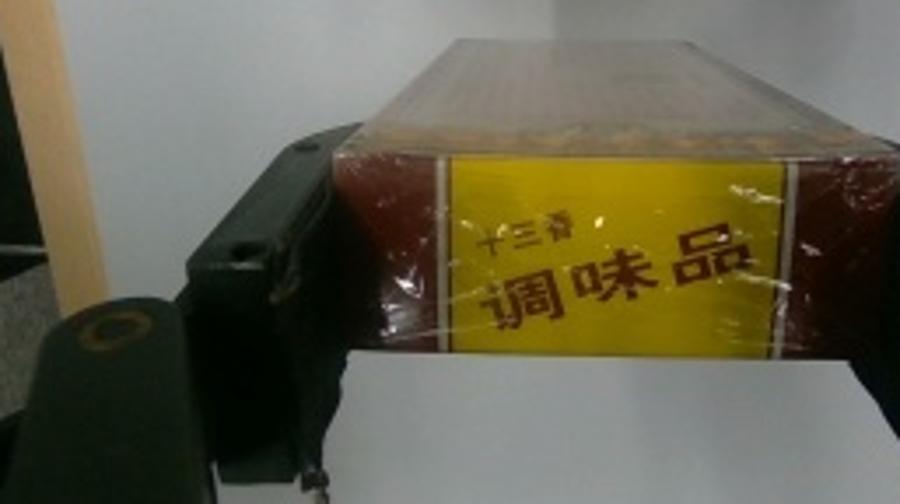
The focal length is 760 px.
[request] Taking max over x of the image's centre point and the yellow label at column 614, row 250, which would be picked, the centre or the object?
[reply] the object
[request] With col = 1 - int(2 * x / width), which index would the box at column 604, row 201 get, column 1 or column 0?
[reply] column 0
